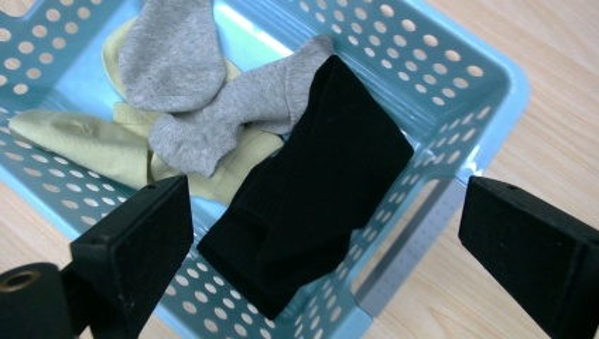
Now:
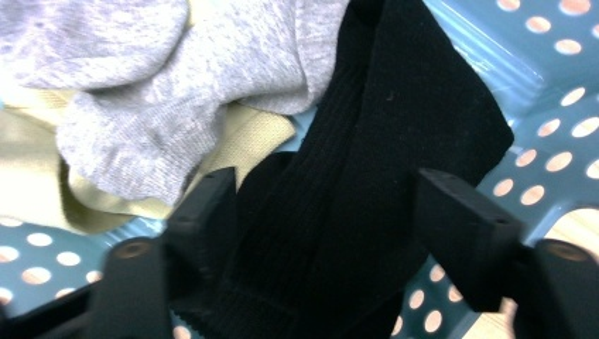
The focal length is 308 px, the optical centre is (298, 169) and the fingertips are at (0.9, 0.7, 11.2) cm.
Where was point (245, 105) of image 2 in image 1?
[254, 127]
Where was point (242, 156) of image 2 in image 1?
[250, 157]
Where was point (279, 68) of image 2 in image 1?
[275, 106]
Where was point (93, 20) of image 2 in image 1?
[175, 77]
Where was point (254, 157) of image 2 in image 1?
[258, 158]
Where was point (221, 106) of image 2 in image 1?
[240, 124]
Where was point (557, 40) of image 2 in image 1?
[432, 97]
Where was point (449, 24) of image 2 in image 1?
[377, 86]
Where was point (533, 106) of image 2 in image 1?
[430, 136]
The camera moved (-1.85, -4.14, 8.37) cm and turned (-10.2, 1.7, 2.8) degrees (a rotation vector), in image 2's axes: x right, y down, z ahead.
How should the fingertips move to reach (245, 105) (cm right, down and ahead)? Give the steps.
Same point in image 1: (254, 127)
Lens distortion: small
With the camera's turn undone = (254, 127) rotated by (10.2, -1.7, -2.8) degrees = (239, 71)
Disparity in y = 71 − 105 = -34 px
Pixels from centre = 71 − 169 = -98 px
Depth = (focal length × move down − pixels from centre × move ahead) / disparity = (308 × (-4.14) − (-98) × 8.37) / (-34) = (-1275.12 − (-820.26)) / (-34) = -454.86 / (-34) = 13.4 cm
Right of the camera = (x − centre x) × depth / focal length = (245 − 298) × 13.4 / 308 = -2.3 cm
Down from the camera = (y − centre y) × depth / focal length = (105 − 169) × 13.4 / 308 = -2.8 cm
From the fingertips = (right, down, depth) − fingertips = (-2.3, -2.8, 13.4) − (0.9, 0.7, 11.2) = (-3.2, -3.5, 2.2) cm
Between the fingers? no
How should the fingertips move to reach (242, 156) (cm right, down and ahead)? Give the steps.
Same point in image 1: (250, 157)
Lens distortion: small
With the camera's turn undone = (250, 157) rotated by (10.2, -1.7, -2.8) degrees = (237, 104)
Disparity in y = 104 − 156 = -52 px
Pixels from centre = 104 − 169 = -65 px
Depth = (focal length × move down − pixels from centre × move ahead) / disparity = (308 × (-4.14) − (-65) × 8.37) / (-52) = (-1275.12 − (-544.05)) / (-52) = -731.07 / (-52) = 14.1 cm
Right of the camera = (x − centre x) × depth / focal length = (242 − 298) × 14.1 / 308 = -2.6 cm
Down from the camera = (y − centre y) × depth / focal length = (156 − 169) × 14.1 / 308 = -0.6 cm
From the fingertips = (right, down, depth) − fingertips = (-2.6, -0.6, 14.1) − (0.9, 0.7, 11.2) = (-3.5, -1.3, 2.9) cm
Between the fingers? no
